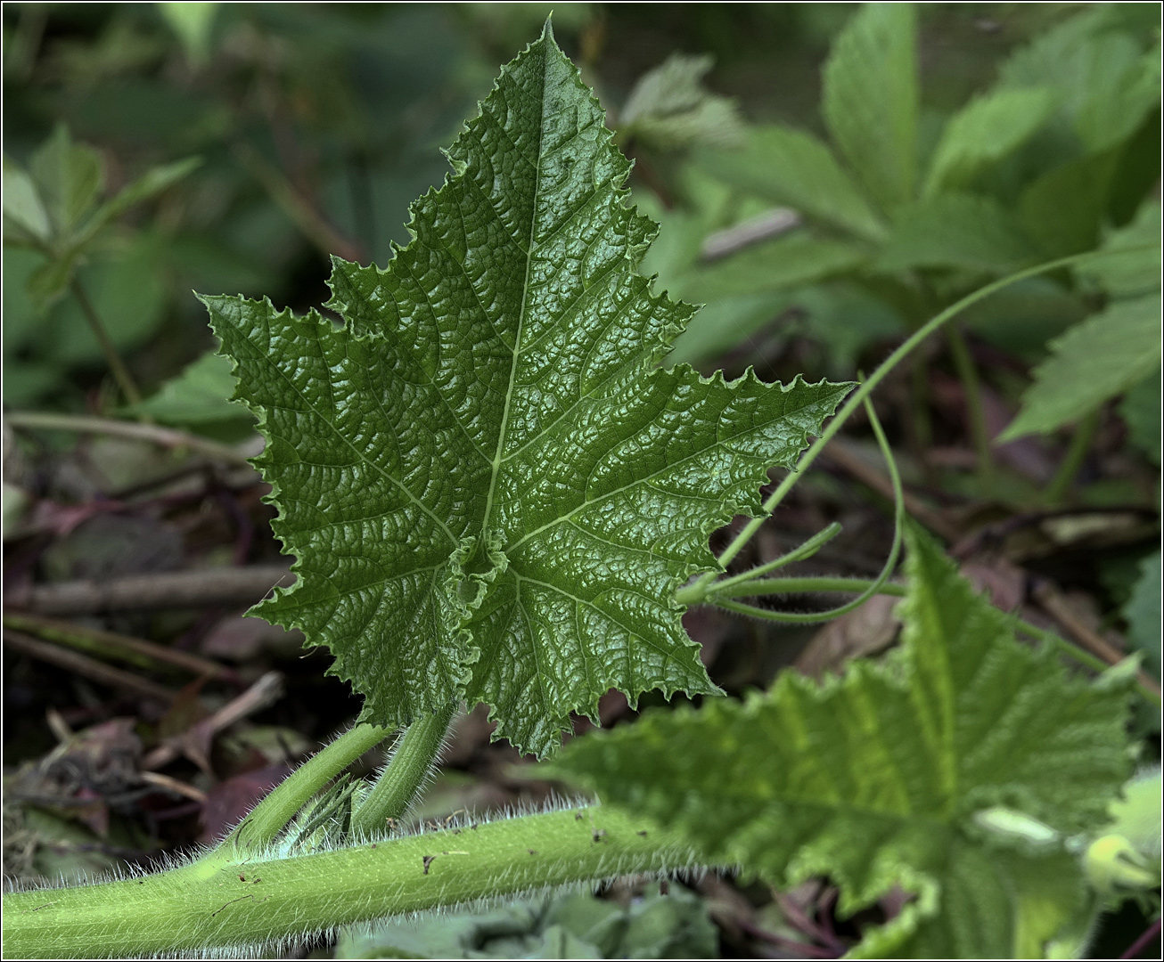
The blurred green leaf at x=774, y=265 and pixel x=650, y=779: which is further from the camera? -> the blurred green leaf at x=774, y=265
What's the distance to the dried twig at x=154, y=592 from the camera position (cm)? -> about 37.2 centimetres
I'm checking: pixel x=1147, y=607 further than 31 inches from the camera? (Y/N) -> N
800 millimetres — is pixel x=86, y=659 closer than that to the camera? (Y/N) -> Y
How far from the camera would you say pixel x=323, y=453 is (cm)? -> about 27.0 centimetres
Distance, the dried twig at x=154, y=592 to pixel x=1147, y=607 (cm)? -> about 21.7 centimetres
